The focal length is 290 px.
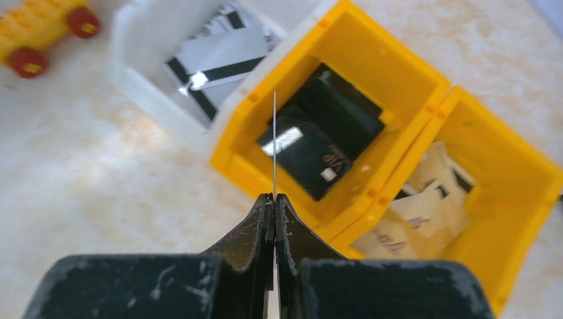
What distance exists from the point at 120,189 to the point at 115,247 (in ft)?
0.173

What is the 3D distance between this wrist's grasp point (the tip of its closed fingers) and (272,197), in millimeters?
10

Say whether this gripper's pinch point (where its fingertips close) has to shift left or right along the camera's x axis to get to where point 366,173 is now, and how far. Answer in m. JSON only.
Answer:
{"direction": "right", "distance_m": 0.074}

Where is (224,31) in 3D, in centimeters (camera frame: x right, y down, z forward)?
(-5.9, -13.5, 29.8)

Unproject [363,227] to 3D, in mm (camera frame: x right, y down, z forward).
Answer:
(60, 48, 210)

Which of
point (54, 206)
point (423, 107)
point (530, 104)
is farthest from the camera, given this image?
point (530, 104)

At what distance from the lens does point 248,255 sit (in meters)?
0.075

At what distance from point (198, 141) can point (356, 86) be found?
0.580ft

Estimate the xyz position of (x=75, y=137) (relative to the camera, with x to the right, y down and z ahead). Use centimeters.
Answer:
(-19.8, -2.3, 27.2)

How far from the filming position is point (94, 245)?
0.255m

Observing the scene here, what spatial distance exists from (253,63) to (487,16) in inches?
12.06

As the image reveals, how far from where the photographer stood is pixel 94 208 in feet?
0.858

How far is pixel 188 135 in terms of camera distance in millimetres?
247

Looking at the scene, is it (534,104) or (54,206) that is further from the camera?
(534,104)

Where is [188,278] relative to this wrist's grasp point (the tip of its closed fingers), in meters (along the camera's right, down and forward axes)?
(-0.007, -0.007, -0.117)

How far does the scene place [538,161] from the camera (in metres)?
0.233

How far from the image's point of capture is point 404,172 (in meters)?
0.215

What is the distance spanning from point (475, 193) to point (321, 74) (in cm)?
20.4

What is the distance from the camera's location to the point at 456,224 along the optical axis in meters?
0.278

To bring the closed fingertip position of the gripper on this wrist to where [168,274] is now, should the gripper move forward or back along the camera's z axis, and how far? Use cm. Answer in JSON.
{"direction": "back", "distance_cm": 11.7}

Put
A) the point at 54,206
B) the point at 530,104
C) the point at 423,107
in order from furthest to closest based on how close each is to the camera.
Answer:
the point at 530,104 → the point at 54,206 → the point at 423,107

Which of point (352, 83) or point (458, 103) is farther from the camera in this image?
point (352, 83)

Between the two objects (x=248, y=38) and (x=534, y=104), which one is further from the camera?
(x=534, y=104)

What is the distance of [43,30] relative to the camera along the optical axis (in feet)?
0.871

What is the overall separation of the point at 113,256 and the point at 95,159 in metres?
0.284

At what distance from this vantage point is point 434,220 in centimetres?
27.6

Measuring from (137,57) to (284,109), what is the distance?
14.2 cm
